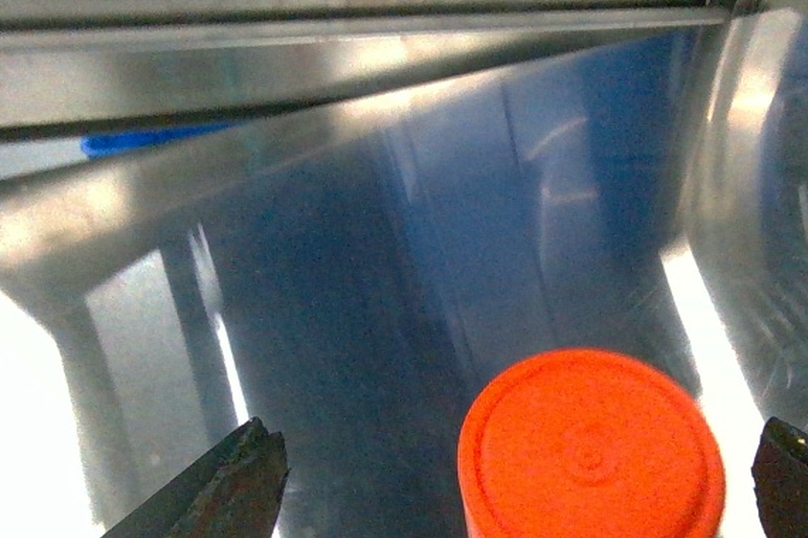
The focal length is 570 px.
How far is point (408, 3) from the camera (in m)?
0.393
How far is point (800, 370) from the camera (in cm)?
22.1
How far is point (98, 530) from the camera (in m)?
0.192
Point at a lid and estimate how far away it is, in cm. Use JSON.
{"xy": [593, 474], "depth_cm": 9.4}
